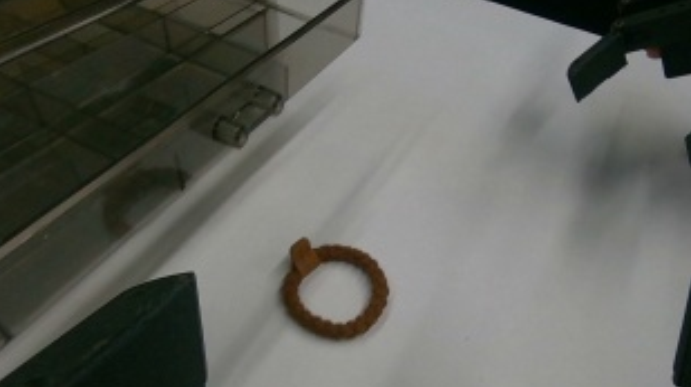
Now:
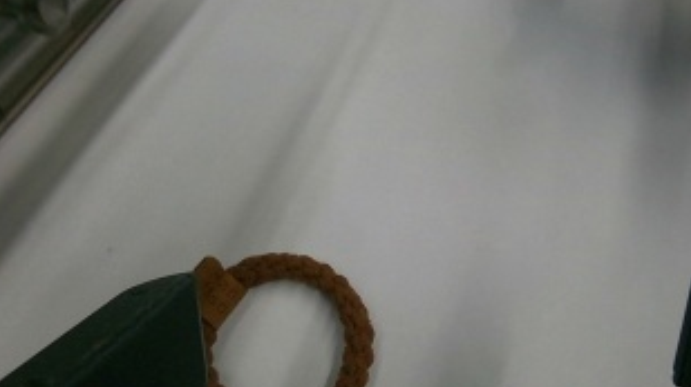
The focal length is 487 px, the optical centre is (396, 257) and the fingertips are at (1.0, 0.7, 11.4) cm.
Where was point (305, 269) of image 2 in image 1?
[355, 255]
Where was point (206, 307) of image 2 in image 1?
[300, 262]
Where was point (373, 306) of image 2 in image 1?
[390, 279]
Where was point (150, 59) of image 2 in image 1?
[281, 145]
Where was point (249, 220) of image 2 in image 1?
[328, 228]
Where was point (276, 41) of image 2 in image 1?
[354, 142]
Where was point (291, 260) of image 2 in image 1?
[348, 249]
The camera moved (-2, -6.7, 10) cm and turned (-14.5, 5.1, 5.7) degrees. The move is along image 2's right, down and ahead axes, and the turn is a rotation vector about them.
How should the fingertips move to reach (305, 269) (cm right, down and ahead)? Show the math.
Match in image 1: (355, 255)
Lens distortion: small
Without the rotation = (355, 255) rotated by (14.5, -5.1, -5.7) degrees = (302, 135)
Shift in y = 135 - 269 = -134 px
Pixels from centre = 135 - 257 = -122 px
Depth = (focal length * move down - pixels from centre * move ahead) / shift = (487 * (-6.7) - (-122) * 10) / (-134) = (-3262.9 - (-1220)) / (-134) = -2042.9 / (-134) = 15.2 cm
Right of the camera = (x - centre x) * depth / focal length = (305 - 396) * 15.2 / 487 = -2.8 cm
Down from the camera = (y - centre y) * depth / focal length = (269 - 257) * 15.2 / 487 = 0.4 cm
Offset = (right, down, depth) - fingertips = (-2.8, 0.4, 15.2) - (1.0, 0.7, 11.4) = (-3.8, -0.3, 3.8) cm
Is that point where the fingertips would close? no
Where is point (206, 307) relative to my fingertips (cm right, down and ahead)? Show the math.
Match in image 1: (300, 262)
Lens distortion: small
Without the rotation = (300, 262) rotated by (14.5, -5.1, -5.7) degrees = (245, 148)
Shift in y = 148 - 307 = -159 px
Pixels from centre = 148 - 257 = -109 px
Depth = (focal length * move down - pixels from centre * move ahead) / shift = (487 * (-6.7) - (-109) * 10) / (-159) = (-3262.9 - (-1090)) / (-159) = -2172.9 / (-159) = 13.7 cm
Right of the camera = (x - centre x) * depth / focal length = (206 - 396) * 13.7 / 487 = -5.3 cm
Down from the camera = (y - centre y) * depth / focal length = (307 - 257) * 13.7 / 487 = 1.4 cm
Offset = (right, down, depth) - fingertips = (-5.3, 1.4, 13.7) - (1.0, 0.7, 11.4) = (-6.3, 0.7, 2.3) cm
Is that point where the fingertips would close? no
